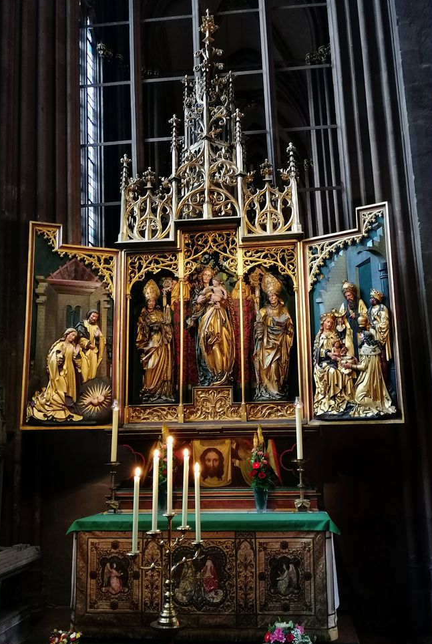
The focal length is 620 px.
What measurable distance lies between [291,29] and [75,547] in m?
13.7

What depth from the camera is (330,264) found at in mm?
7145

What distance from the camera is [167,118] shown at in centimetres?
1391

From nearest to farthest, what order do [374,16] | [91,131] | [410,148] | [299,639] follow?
[299,639] < [410,148] < [374,16] < [91,131]

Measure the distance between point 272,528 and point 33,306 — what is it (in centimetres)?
365

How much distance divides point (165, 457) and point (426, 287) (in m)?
3.50

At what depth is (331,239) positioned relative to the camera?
7163 mm

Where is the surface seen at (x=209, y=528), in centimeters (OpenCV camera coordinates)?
(-5, 187, 566)

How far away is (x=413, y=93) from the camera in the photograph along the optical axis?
7.63 meters

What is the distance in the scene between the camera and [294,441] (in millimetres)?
7159

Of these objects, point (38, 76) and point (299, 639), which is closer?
point (299, 639)

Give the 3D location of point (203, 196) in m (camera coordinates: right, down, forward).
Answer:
(-0.15, -1.54, 7.66)

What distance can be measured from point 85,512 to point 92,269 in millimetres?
3392

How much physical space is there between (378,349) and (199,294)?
7.22ft

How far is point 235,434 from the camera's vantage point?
6.99 m

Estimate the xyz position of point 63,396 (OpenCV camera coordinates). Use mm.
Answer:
(-1719, 837, 7007)

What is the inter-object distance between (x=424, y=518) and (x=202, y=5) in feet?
28.1

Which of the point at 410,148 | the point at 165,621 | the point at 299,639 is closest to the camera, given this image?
the point at 165,621

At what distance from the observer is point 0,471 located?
701 centimetres

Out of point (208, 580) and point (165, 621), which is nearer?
point (165, 621)

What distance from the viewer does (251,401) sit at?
723 cm

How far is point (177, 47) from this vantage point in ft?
48.2

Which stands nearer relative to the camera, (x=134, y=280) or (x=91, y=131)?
(x=134, y=280)
